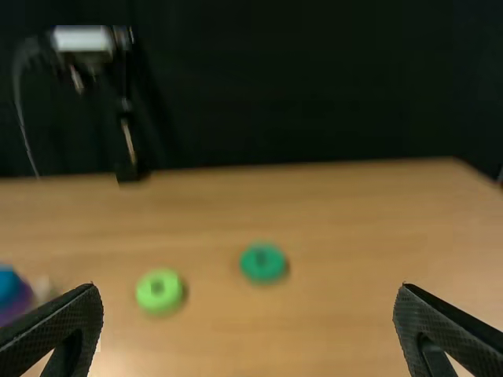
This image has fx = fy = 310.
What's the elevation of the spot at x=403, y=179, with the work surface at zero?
Relative to the work surface, the height of the spot at x=403, y=179 is 0.0 cm.
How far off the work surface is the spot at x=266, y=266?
Relative to the work surface, the height of the spot at x=266, y=266 is 2.0 cm.
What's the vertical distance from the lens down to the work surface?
The camera is 29.1 cm above the work surface.
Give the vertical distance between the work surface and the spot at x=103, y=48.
The spot at x=103, y=48 is 25.7 cm above the work surface.
